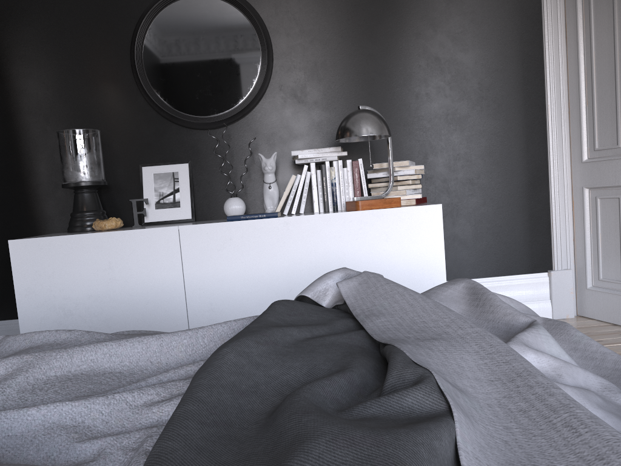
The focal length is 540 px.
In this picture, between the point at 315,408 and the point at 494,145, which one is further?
the point at 494,145

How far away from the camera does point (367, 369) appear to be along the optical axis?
86 centimetres

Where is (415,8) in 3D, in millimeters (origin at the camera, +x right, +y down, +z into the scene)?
(692, -1557, 3556)

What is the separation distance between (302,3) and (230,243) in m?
1.70

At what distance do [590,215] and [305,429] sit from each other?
11.8ft

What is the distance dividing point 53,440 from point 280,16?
10.8 feet

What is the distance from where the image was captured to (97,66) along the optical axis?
350 centimetres

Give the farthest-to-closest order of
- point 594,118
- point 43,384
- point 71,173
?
point 594,118 → point 71,173 → point 43,384

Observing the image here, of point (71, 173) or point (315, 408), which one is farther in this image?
point (71, 173)

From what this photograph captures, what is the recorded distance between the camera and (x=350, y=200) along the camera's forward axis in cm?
332

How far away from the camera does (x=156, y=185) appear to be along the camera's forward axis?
3531 mm

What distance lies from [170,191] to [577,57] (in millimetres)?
2819

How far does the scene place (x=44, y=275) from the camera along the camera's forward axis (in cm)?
295

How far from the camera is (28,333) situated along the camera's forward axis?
51.6 inches

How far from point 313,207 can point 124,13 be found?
69.2 inches

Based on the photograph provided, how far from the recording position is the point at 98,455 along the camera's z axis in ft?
2.39

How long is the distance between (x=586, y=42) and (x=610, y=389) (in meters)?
3.28

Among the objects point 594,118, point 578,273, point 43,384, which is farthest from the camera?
point 578,273

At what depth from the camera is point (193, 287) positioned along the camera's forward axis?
2.99m

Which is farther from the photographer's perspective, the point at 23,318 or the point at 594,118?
the point at 594,118

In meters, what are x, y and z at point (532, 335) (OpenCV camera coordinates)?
(0.42, 0.17, 1.02)

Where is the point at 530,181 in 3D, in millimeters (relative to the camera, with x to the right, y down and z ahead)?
(1512, -429, 3687)

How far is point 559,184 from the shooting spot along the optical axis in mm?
3668
